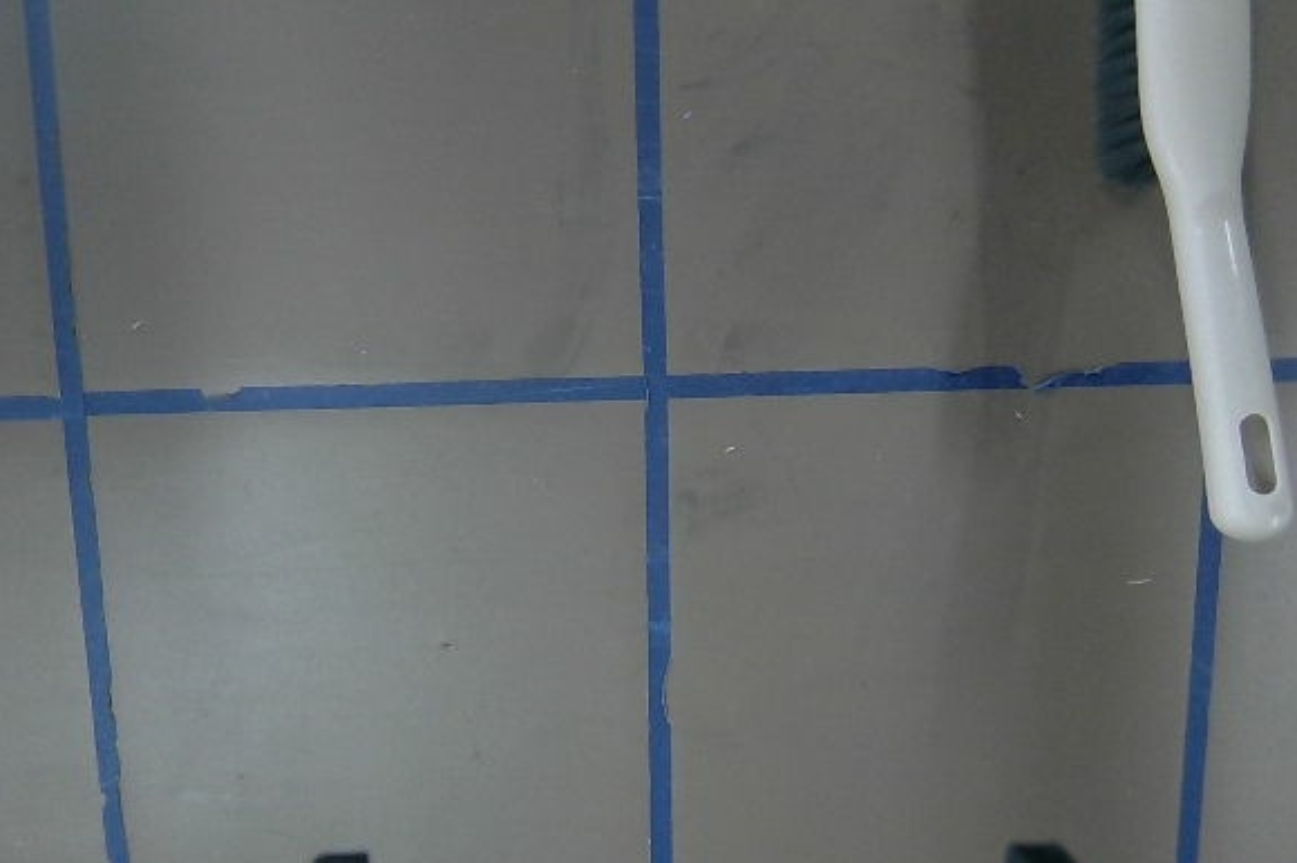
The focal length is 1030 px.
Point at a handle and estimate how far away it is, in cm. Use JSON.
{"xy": [1239, 428], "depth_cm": 36.0}
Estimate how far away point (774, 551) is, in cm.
44.8
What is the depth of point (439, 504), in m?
0.44
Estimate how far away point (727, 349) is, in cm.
43.4
